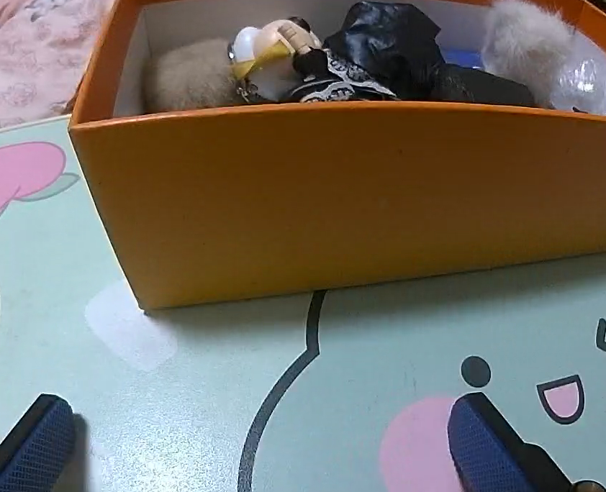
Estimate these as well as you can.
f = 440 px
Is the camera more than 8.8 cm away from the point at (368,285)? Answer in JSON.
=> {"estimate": true}
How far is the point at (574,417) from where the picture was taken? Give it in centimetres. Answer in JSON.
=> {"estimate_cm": 11.3}
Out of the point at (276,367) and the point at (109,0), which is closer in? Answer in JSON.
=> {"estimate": "point at (276,367)"}
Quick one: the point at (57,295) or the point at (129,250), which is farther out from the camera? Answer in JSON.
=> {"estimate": "point at (57,295)"}
